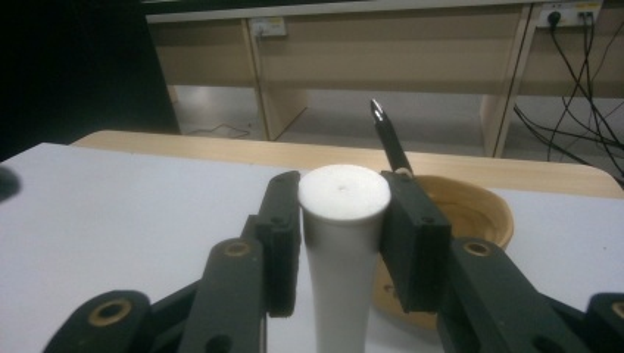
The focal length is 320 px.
real distance the white cylinder at (339, 249) to the wooden bowl at (471, 221): 6.1 inches
real distance the surface at (222, 37) to the surface at (477, 52): 47.8 inches
real distance the surface at (543, 56) to the surface at (386, 194): 60.7 inches
real distance the surface at (607, 49) to the surface at (523, 318): 63.3 inches
distance from camera to the surface at (222, 37): 64.9 inches
